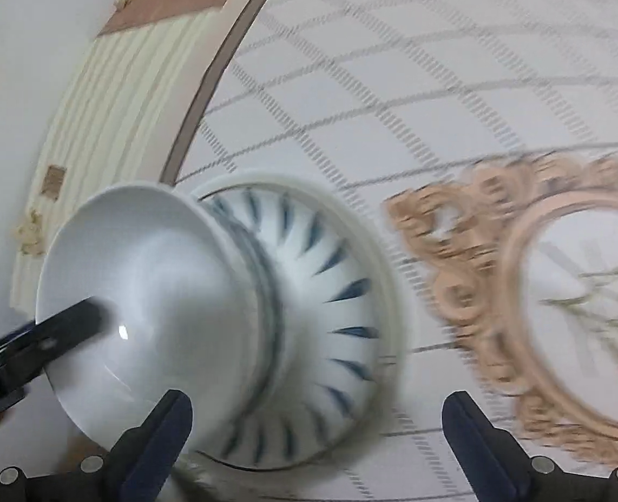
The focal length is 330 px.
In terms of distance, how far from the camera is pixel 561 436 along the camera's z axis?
0.147 meters

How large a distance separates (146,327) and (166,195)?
6.9cm

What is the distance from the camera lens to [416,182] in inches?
7.97

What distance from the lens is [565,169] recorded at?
167 millimetres

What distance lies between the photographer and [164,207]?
0.127 m

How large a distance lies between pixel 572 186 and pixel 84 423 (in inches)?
11.80

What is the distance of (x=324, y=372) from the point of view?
0.179m

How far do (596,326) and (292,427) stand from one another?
20.5cm

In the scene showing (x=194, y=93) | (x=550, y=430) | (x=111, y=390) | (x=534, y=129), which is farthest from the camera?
(x=194, y=93)

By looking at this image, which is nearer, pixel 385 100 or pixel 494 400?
pixel 494 400

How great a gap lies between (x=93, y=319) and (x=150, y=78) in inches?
11.87

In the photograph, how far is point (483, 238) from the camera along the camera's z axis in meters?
0.184

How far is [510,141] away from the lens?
7.19 inches

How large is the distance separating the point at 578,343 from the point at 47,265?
0.293 meters

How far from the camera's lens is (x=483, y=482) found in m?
0.059

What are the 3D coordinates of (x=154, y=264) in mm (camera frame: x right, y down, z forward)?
(-72, 5, 145)

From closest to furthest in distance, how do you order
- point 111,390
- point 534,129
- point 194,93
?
point 111,390
point 534,129
point 194,93

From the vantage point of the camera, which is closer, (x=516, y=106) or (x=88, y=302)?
(x=88, y=302)

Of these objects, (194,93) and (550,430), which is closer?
(550,430)

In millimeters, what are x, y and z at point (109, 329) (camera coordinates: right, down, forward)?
(-96, 34, 136)

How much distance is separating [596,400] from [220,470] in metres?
0.297

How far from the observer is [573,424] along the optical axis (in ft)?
0.476

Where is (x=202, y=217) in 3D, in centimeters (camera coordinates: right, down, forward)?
(-3.8, -1.3, 11.7)
